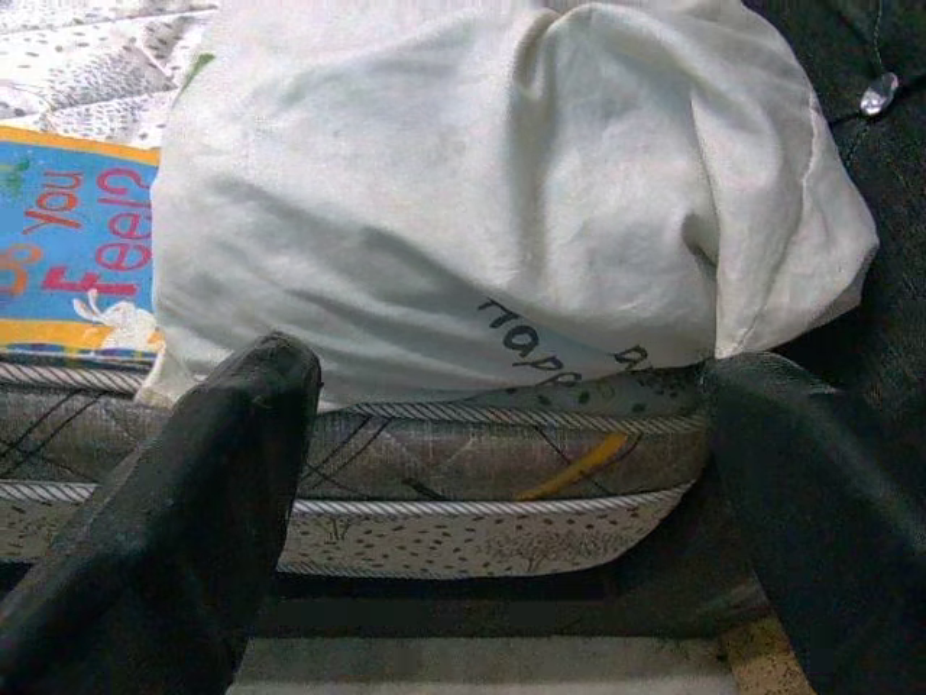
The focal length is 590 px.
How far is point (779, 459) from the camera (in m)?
0.079
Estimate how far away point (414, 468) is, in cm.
32.7
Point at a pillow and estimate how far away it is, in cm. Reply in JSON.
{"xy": [492, 188], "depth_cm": 22.9}
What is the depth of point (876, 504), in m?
0.061
